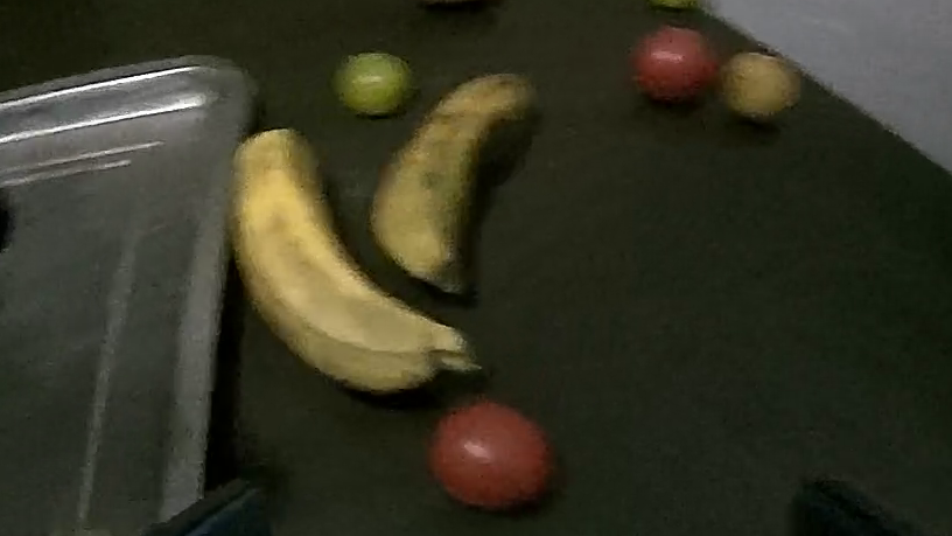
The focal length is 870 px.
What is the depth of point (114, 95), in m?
0.359
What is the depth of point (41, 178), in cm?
33.7
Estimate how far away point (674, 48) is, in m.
0.346
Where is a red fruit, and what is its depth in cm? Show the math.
Pixel: (491, 454)
Edge pixels: (431, 439), (553, 475)
Apparent span = √((553 − 431)² + (475 − 439)²) = 127 px
Actual span ≈ 3.4 cm
Distance = focal length × actual span / apparent span = 870 × 3.4 / 127 = 23.3 cm
